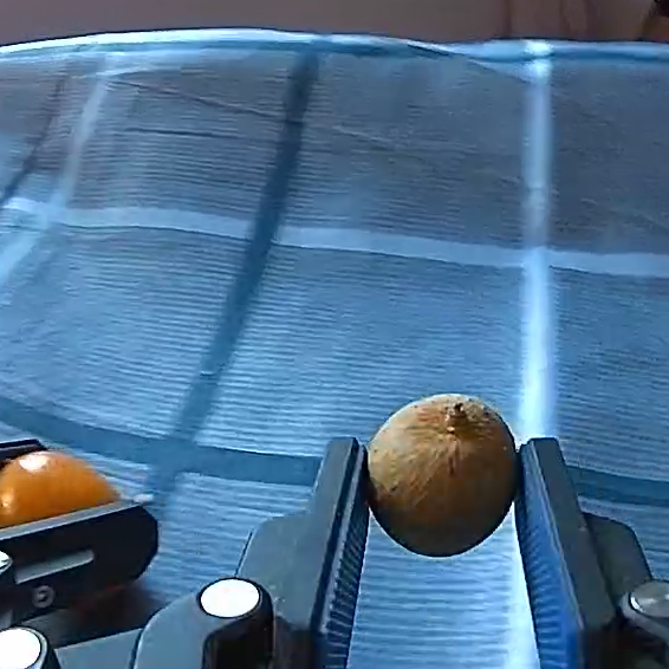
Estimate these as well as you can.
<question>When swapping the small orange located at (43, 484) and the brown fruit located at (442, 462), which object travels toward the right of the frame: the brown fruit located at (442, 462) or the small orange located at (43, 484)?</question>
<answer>the small orange</answer>
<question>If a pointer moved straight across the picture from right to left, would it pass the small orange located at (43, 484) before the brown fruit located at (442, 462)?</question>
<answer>no</answer>
